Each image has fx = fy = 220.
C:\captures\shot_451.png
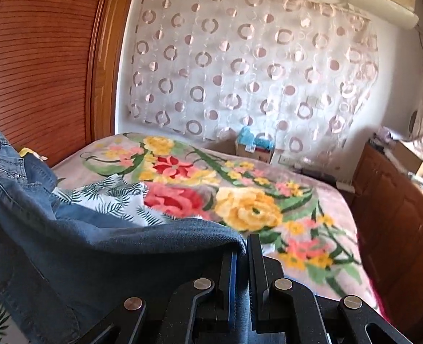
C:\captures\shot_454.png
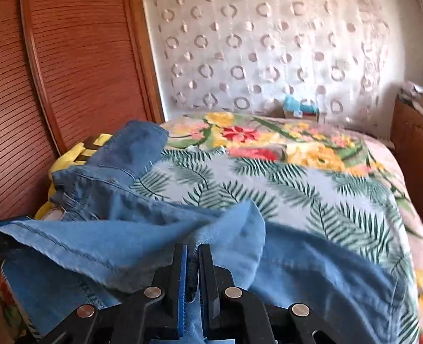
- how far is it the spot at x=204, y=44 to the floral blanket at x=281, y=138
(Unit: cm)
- 132.0 cm
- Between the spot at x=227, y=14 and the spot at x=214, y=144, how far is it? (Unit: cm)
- 141.1 cm
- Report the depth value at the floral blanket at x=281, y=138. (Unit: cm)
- 108.9 cm
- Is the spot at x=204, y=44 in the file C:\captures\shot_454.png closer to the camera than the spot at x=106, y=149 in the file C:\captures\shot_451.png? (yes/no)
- no
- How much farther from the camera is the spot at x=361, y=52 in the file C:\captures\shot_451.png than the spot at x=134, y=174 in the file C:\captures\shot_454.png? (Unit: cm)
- 92.9 cm
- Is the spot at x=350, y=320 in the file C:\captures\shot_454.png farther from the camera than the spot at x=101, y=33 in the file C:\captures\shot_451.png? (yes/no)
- no
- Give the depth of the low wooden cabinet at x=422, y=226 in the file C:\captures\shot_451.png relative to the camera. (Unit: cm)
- 74.9 cm
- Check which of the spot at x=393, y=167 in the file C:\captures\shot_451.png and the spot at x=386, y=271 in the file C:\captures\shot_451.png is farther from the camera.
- the spot at x=393, y=167 in the file C:\captures\shot_451.png
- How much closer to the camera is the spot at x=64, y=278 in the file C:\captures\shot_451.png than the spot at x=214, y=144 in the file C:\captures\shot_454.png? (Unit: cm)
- 92.6 cm
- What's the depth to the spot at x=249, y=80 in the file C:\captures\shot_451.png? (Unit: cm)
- 169.6 cm
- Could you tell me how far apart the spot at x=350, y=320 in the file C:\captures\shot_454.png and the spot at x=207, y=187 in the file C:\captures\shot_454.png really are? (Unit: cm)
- 28.8 cm
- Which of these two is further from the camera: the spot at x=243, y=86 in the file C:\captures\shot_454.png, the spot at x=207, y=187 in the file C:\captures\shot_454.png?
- the spot at x=243, y=86 in the file C:\captures\shot_454.png
